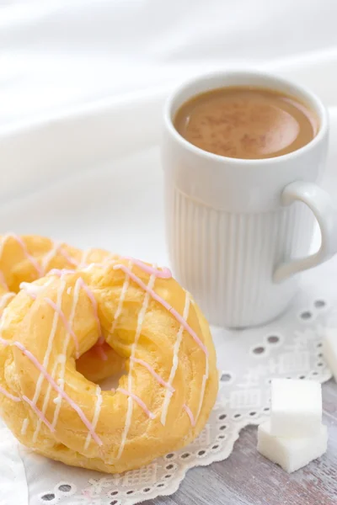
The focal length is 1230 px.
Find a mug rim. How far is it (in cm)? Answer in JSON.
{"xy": [244, 74], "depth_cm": 57.6}
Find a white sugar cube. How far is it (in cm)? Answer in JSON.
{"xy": [291, 448], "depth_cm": 51.7}
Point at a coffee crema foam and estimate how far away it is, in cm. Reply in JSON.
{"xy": [246, 122], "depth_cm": 56.1}
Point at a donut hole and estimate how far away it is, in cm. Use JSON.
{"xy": [101, 367], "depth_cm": 54.2}
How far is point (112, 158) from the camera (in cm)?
66.6
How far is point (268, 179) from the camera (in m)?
0.532
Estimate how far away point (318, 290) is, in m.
0.610
